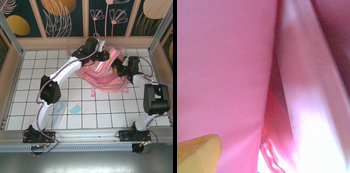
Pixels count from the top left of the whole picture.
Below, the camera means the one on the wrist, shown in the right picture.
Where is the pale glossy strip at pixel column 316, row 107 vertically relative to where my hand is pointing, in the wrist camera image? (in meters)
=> 0.010 up
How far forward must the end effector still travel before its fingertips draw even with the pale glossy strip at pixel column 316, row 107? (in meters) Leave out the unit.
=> 0.023
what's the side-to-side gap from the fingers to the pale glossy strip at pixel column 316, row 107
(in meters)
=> 0.020 right
